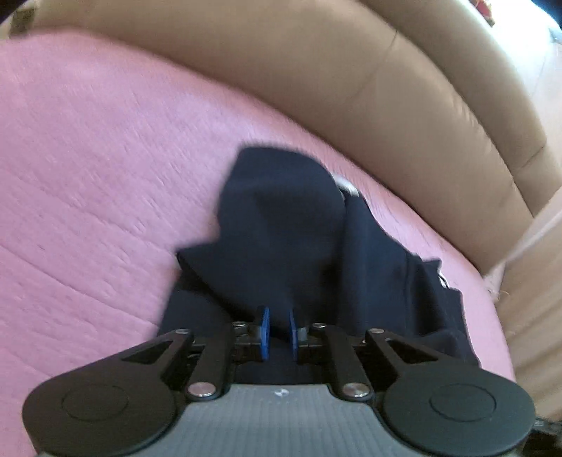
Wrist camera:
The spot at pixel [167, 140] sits 26.6 cm from the camera.
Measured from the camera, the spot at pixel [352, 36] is 39.4 cm away.
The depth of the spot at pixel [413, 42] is 41.4 cm.
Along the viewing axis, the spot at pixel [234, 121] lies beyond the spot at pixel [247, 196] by 15.7 cm.
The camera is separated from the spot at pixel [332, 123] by 52.2 cm.
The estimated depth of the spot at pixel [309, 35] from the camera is 39.3 cm.
